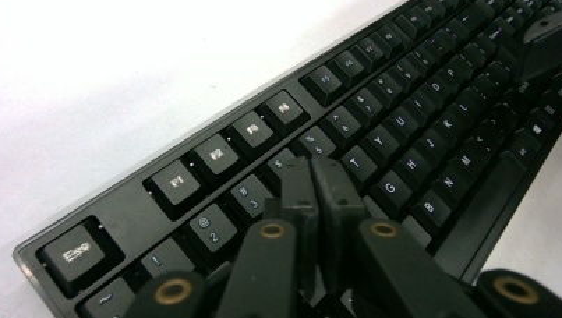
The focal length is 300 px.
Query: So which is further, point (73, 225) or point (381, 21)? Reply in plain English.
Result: Probably point (381, 21).
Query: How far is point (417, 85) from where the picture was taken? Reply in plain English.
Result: Roughly 17.0 cm.
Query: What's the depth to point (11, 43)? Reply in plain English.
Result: Looks like 14.4 cm.
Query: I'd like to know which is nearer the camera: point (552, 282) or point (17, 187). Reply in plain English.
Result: Point (17, 187), by the look of it.
